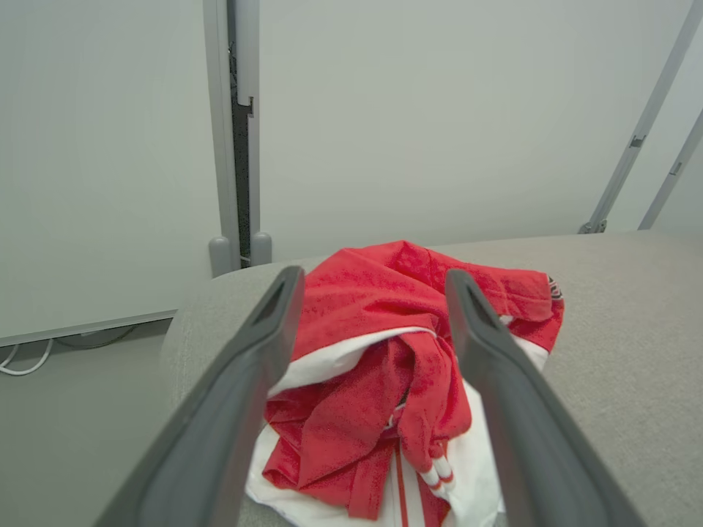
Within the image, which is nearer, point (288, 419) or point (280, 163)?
point (288, 419)

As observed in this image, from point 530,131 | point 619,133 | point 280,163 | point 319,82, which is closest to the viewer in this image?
point 319,82

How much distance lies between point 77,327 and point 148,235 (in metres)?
0.241

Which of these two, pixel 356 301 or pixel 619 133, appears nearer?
pixel 356 301

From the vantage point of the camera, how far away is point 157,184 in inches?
24.56

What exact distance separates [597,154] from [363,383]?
1088 millimetres

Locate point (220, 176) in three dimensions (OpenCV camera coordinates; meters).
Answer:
(-0.235, -0.157, 0.655)

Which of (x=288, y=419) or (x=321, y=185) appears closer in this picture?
(x=288, y=419)

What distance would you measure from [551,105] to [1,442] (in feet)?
4.128

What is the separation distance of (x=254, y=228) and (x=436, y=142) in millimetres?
426

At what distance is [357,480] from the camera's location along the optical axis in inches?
8.14

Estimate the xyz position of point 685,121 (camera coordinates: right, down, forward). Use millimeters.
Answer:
(878, -376, 844)

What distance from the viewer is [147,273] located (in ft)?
2.314

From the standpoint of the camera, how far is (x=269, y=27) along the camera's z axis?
1.806ft

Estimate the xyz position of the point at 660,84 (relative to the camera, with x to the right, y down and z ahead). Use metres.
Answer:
(0.827, -0.481, 0.864)

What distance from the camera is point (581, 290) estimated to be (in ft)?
1.488

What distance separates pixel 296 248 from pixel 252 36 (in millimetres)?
404

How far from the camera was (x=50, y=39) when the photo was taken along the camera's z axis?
473mm

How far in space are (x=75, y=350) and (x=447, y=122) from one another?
906 mm

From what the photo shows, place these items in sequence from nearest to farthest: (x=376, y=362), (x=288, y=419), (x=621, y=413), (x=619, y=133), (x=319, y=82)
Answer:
(x=376, y=362), (x=288, y=419), (x=621, y=413), (x=319, y=82), (x=619, y=133)

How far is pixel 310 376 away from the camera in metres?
0.201

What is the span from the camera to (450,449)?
0.589ft

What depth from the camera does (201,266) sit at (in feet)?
2.432
